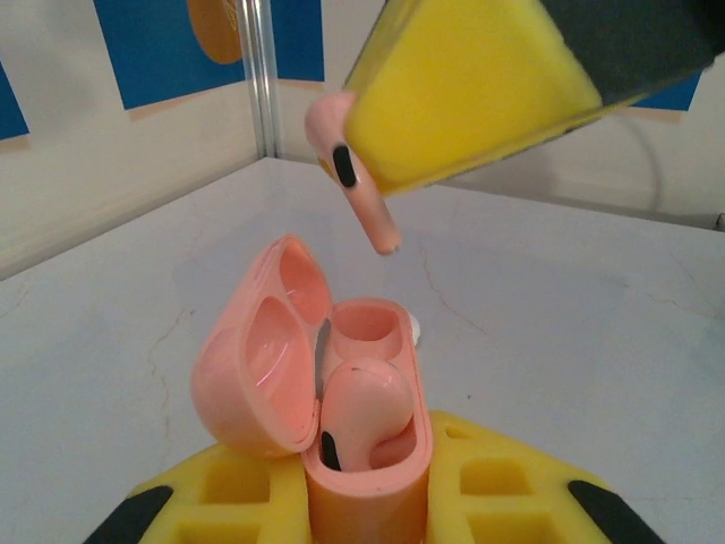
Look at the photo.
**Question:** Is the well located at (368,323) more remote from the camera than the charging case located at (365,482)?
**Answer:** Yep.

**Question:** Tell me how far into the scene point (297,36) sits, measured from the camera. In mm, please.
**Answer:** It's about 739 millimeters away.

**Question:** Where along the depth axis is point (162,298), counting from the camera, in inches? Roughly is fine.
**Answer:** Estimated at 17 inches.

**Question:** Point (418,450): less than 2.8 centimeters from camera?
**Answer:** Nope.

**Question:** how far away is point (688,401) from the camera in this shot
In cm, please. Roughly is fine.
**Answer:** The depth is 32 centimeters.

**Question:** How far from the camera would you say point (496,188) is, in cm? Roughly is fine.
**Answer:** Maybe 70 centimeters.

